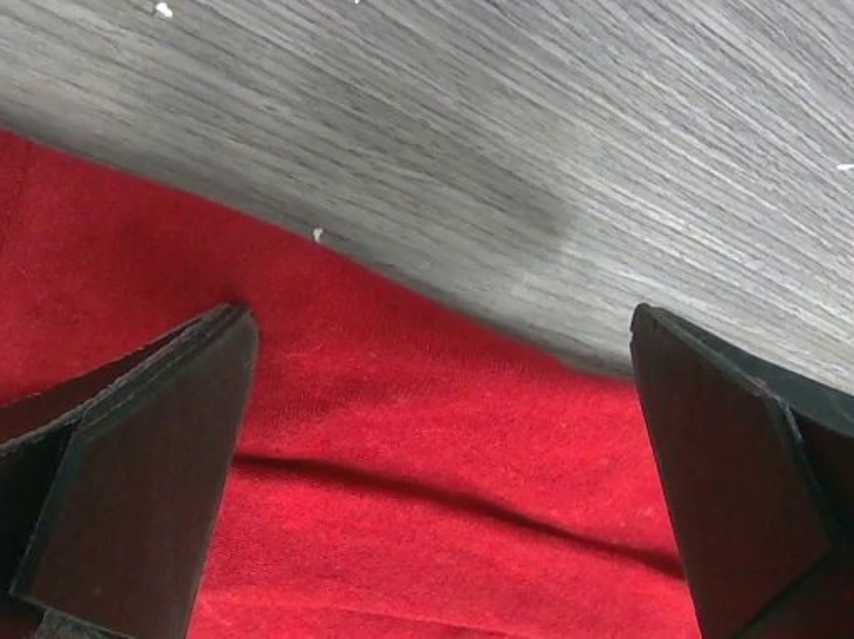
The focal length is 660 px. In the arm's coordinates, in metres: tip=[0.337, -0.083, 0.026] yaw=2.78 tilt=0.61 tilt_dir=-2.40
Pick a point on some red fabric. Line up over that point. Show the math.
Red fabric: at (437, 480)
Spot straight below the gripper: (424, 297)
Error right in the picture ≈ 0.003 m
Error up in the picture ≈ -0.057 m
Picture right, in the arm's axes = (cos(yaw), sin(yaw)) = (cos(2.78), sin(2.78)) = (-0.935, 0.354)
Picture up, in the arm's axes = (-sin(yaw), cos(yaw)) = (-0.354, -0.935)
Move = error right × picture right + error up × picture up = 0.003 × (-0.935, 0.354) + (-0.057) × (-0.354, -0.935) = (0.017, 0.054) m
New position = tip + move = (0.337, -0.083) + (0.017, 0.054) = (0.354, -0.029) m
Length of the move = √(0.017² + 0.054²) = 0.057 m
Lined up to begin with (within 0.02 m)? 0.057 ≥ 0.02, so no
